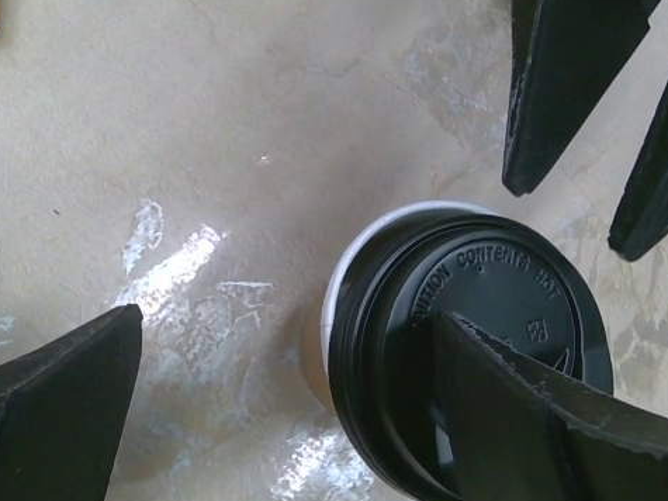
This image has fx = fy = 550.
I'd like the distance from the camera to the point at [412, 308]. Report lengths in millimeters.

151

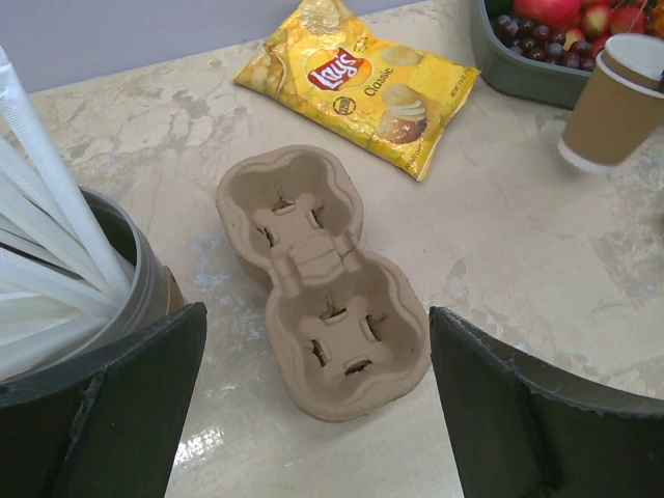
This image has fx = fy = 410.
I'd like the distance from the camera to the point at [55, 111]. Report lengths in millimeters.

424

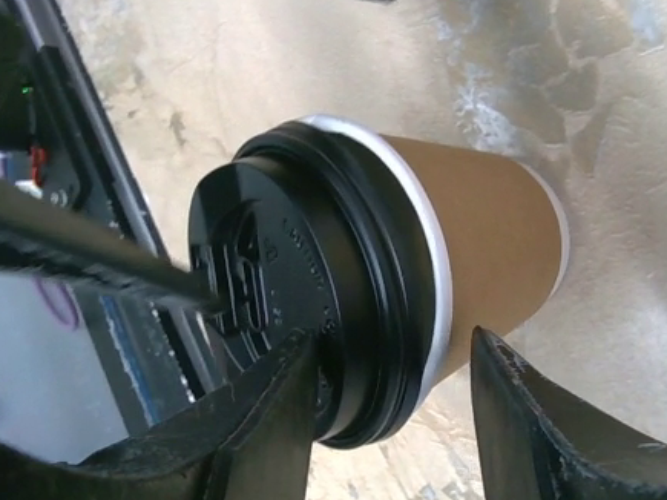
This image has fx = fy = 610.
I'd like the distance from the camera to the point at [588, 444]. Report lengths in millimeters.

74

